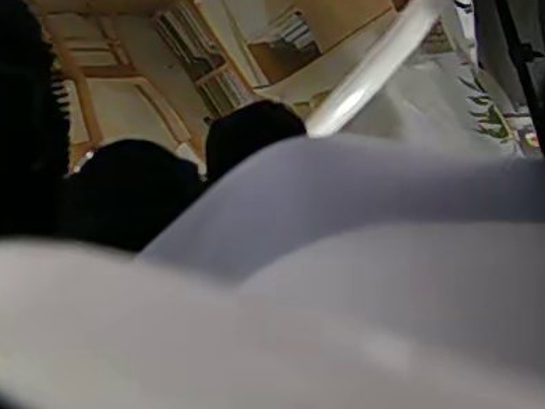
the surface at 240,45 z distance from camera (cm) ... 114.6
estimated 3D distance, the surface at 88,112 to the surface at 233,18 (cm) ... 41.9
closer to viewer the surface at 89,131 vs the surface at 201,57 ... surface at 89,131
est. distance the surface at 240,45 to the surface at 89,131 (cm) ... 39.7
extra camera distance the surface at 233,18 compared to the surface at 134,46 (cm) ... 21.8
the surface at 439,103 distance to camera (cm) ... 133.5
